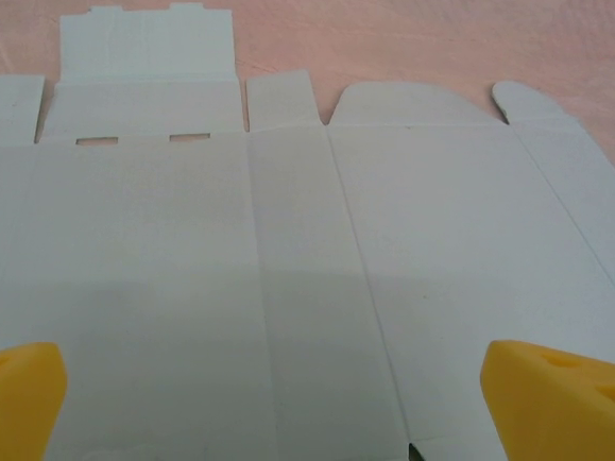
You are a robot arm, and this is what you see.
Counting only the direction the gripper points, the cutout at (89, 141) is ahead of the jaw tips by five inches.
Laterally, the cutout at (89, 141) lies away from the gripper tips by three inches left.
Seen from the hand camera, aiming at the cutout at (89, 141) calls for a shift up.
